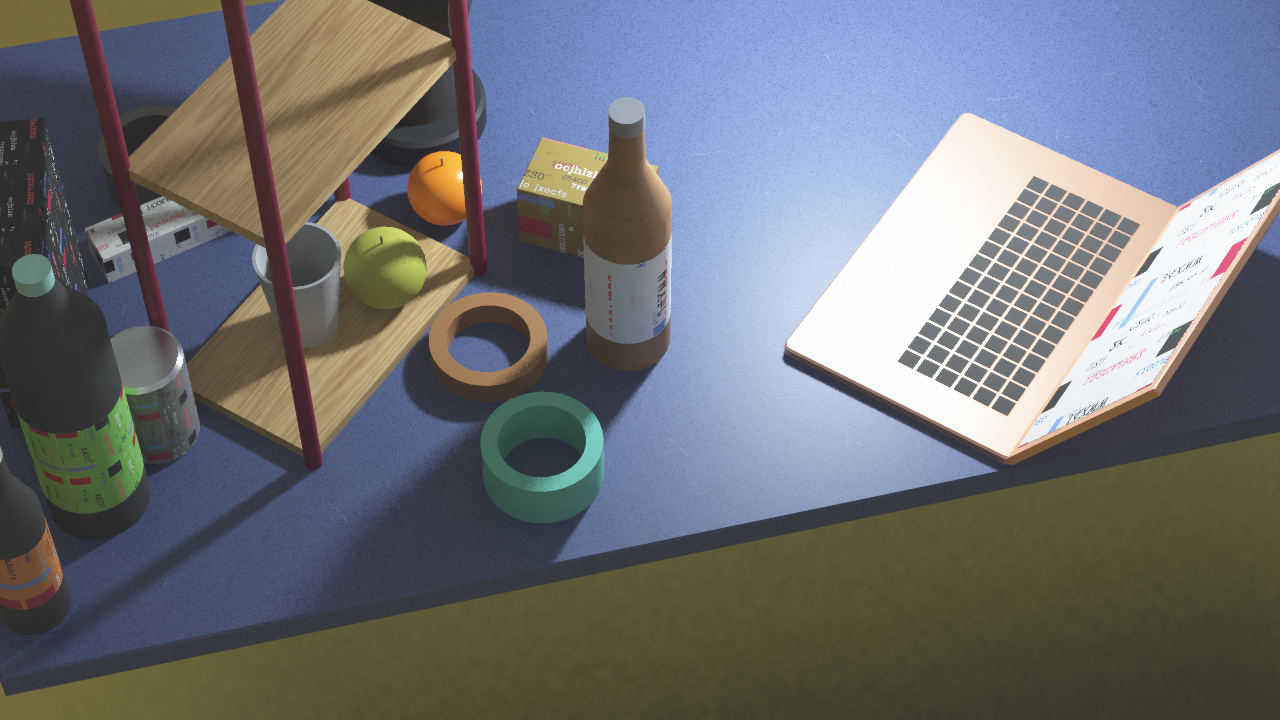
**Question:** Give the depth of the can near (157, 392) relative to the camera. Give it in cm. Roughly is fine. Spell it out.
**Answer:** Two hundred sixteen centimetres

**Question:** What's the depth of the bottle near (71, 404) in this frame, in cm? Roughly is fine. Spell it out.
**Answer:** Two hundred four centimetres

**Question:** What's the additional depth of the spot at (948, 512) compared with the laptop near (1029, 291), in cm? Roughly is fine. Spell it out.
**Answer:** Sixty centimetres

**Question:** what depth is the spot at (1070, 194) at
Give it in cm. Roughly is fine. Spell it out.
**Answer:** Two hundred forty-one centimetres

**Question:** Find the distance between the spot at (641, 270) and the camera. Give it in cm. Roughly is fine. Spell it out.
**Answer:** Two hundred nineteen centimetres

**Question:** depth of the spot at (191, 429)
Give it in cm. Roughly is fine. Spell it out.
**Answer:** Two hundred twenty-three centimetres

**Question:** The spot at (569, 475) — depth, in cm? Roughly is fine. Spell it out.
**Answer:** Two hundred eighteen centimetres

**Question:** Depth of the spot at (846, 272) from the viewer, in cm? Roughly is fine. Spell it out.
**Answer:** Two hundred thirty-six centimetres

